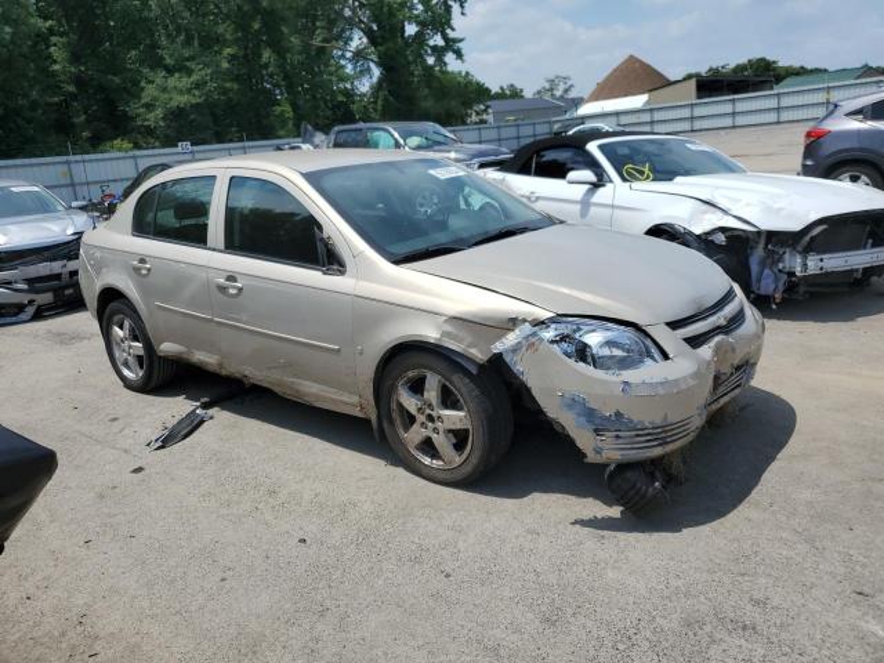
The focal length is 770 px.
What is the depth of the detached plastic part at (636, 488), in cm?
338.3
